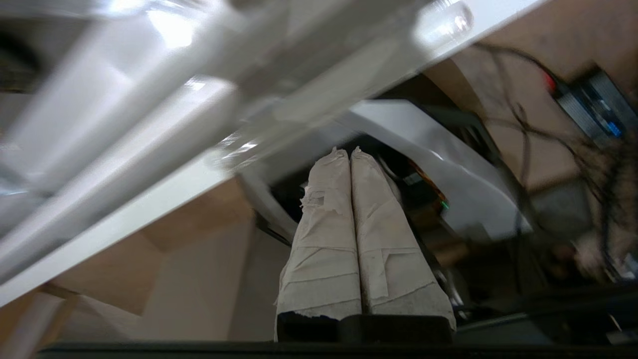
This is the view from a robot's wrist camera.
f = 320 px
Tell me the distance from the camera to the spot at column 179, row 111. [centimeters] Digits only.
33.8

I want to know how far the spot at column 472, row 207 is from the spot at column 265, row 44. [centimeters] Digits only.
59.1

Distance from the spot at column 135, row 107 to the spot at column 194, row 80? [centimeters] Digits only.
8.5

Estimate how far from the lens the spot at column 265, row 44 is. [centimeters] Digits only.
27.7

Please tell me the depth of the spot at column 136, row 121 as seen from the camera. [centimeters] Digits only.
35.9

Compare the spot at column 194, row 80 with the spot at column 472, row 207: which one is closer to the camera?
spot at column 194, row 80

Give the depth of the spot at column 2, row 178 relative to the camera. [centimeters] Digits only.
42.6

